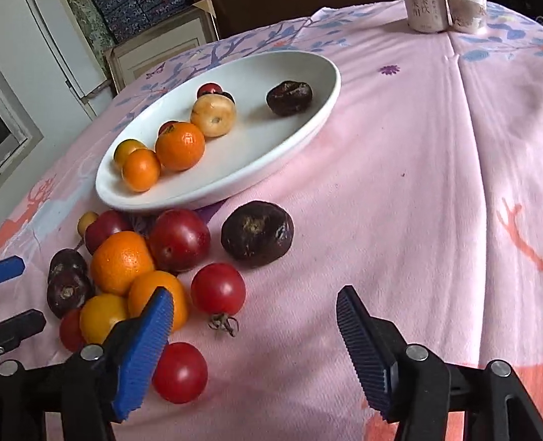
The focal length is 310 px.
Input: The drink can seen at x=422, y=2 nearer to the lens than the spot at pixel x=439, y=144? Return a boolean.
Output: false
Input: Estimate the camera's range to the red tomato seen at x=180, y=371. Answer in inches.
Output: 4.9 in
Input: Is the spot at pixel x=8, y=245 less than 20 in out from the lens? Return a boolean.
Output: true
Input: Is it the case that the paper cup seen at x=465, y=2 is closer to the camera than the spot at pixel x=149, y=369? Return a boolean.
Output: false
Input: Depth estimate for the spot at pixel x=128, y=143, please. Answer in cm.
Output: 28.0 cm
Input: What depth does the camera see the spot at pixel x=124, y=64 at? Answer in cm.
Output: 129.5 cm
